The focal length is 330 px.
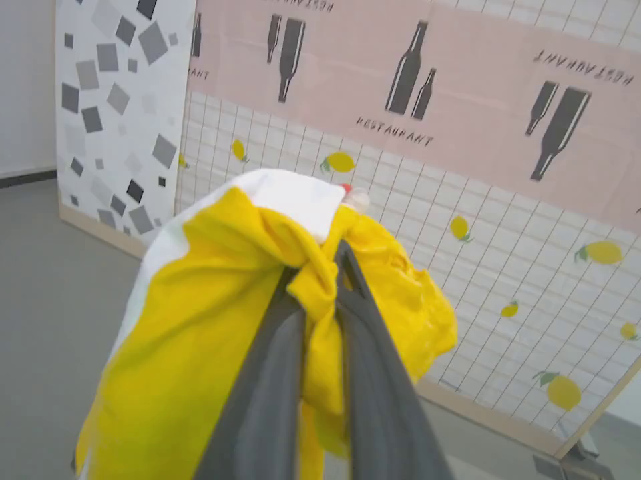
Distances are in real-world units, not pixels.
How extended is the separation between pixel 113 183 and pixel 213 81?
541 millimetres

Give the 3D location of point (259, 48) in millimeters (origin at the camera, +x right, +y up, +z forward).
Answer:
(-145, 457, 749)

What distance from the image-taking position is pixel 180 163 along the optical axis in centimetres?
94.0

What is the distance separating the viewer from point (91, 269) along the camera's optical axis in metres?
1.077

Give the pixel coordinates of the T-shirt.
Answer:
(203, 321)

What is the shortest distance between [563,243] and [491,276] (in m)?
0.157

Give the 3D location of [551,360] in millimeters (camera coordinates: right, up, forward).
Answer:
(546, -285, 782)

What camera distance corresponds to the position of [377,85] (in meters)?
0.698

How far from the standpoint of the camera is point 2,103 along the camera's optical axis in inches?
47.87

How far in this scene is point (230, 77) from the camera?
799mm

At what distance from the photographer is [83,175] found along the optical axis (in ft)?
3.655

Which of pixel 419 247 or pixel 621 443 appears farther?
pixel 621 443

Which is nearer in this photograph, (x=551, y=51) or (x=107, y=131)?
(x=551, y=51)

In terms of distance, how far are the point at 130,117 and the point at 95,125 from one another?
0.562ft

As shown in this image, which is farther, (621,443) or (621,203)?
(621,443)

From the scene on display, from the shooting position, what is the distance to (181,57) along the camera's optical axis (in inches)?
32.23

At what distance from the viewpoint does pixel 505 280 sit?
0.757 metres

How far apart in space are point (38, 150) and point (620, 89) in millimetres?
2047
